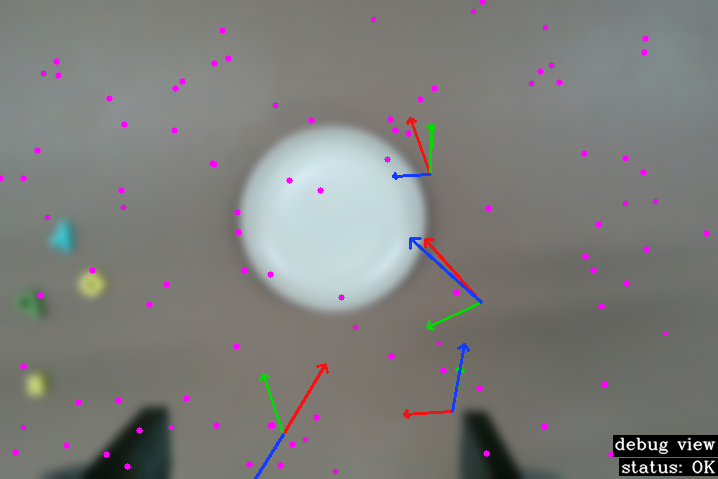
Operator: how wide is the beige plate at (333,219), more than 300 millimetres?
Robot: No
